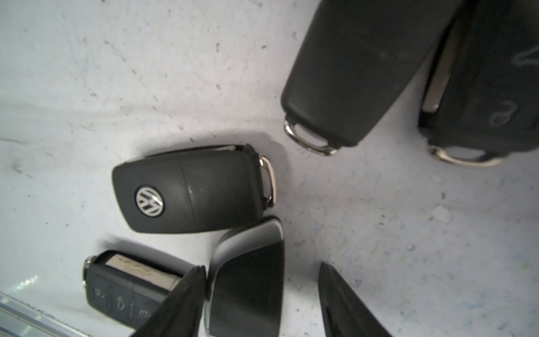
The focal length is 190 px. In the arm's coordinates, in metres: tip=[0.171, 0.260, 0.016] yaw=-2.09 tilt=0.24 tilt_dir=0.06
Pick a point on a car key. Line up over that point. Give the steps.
Car key: at (248, 280)
Spot straight below the gripper: (265, 276)
Error right in the image ≈ -0.007 m
Error up in the image ≈ 0.008 m (as if seen from straight overhead; perspective puts the point's pixel below the landing spot)
Image right, in the arm's axes = (cos(yaw), sin(yaw)) = (cos(-2.09), sin(-2.09)) = (-0.496, -0.868)
Image up, in the arm's axes = (-sin(yaw), cos(yaw)) = (0.868, -0.496)
Move = error right × image right + error up × image up = -0.007 × (-0.496, -0.868) + 0.008 × (0.868, -0.496) = (0.010, 0.002) m
New position = tip + move = (0.171, 0.260) + (0.010, 0.002) = (0.181, 0.262) m
Distance to move = √(0.010² + 0.002²) = 0.010 m
Lined up before moving (within 0.02 m)? 0.010 < 0.02, so yes
